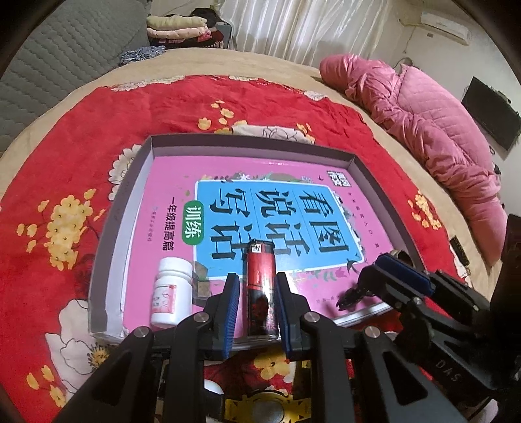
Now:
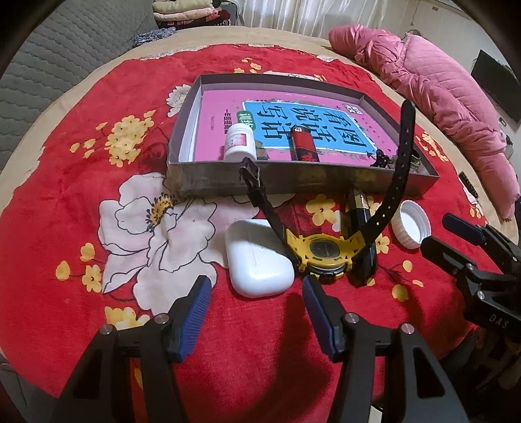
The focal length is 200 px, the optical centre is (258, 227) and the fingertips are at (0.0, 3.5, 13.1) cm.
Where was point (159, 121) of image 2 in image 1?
[98, 209]
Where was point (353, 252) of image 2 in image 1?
[299, 417]
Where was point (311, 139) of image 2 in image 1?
[272, 264]
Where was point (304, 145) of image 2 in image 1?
[259, 281]
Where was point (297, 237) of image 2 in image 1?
[239, 399]
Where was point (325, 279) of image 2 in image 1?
out of view
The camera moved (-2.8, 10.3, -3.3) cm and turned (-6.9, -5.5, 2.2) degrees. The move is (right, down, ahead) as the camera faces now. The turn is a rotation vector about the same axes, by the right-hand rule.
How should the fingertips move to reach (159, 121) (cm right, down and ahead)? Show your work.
In image 1: (98, 209)
Lens distortion: too large to triangulate
Estimated depth ≈ 21.0 cm
Right of the camera ≈ -12.9 cm
Down from the camera ≈ -13.7 cm
Offset = (right, down, depth) - fingertips = (-12.9, -13.7, 21.0) - (0.0, 3.5, 13.1) = (-12.9, -17.2, 7.9) cm
Between the fingers? no
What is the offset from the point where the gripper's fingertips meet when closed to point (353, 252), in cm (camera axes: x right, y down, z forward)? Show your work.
In image 1: (299, 417)
Lens distortion: too large to triangulate
Estimated depth ≈ 13.6 cm
Right of the camera ≈ 7.1 cm
Down from the camera ≈ 1.8 cm
Offset = (right, down, depth) - fingertips = (7.1, 1.8, 13.6) - (0.0, 3.5, 13.1) = (7.1, -1.7, 0.5) cm
Between the fingers? no
